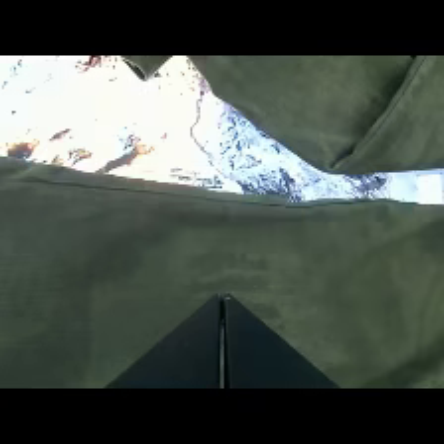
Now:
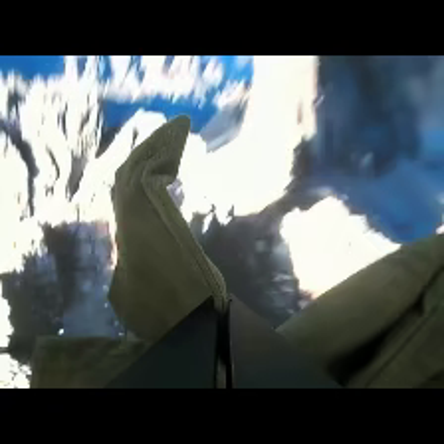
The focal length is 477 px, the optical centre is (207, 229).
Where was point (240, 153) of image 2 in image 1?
out of view
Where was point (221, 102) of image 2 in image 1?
out of view
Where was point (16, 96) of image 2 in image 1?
out of view
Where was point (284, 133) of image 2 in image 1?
out of view
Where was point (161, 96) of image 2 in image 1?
out of view
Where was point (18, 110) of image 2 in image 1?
out of view
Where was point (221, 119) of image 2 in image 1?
out of view
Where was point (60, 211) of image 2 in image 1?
out of view
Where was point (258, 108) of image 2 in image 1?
out of view
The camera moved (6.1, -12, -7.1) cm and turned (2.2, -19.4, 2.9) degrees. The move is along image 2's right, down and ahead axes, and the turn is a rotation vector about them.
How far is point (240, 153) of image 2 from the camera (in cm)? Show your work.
Match in image 1: out of view, so can't triangulate
Depth by eye ≈ 50.5 cm
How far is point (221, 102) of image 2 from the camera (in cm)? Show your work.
Match in image 1: out of view, so can't triangulate
Depth by eye ≈ 52.3 cm
